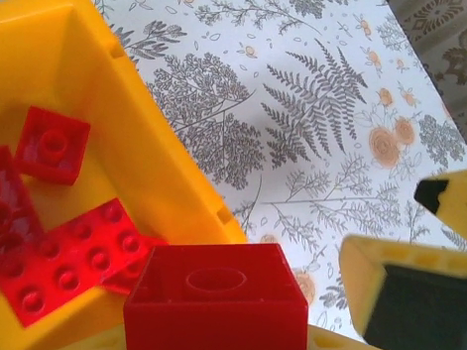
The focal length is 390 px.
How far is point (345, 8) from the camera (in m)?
0.39
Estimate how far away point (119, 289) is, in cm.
20.0
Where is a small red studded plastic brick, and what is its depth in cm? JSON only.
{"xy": [51, 150], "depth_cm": 20.4}
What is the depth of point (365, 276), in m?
0.15
